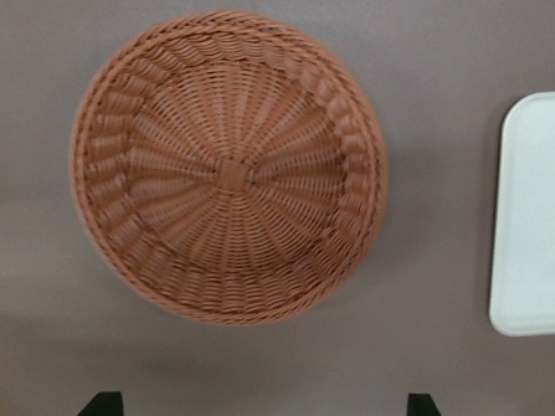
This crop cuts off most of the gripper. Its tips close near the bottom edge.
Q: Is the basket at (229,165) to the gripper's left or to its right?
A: left
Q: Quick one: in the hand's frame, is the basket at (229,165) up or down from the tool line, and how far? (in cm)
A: up by 7.8
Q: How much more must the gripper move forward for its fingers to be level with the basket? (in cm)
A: 33.6
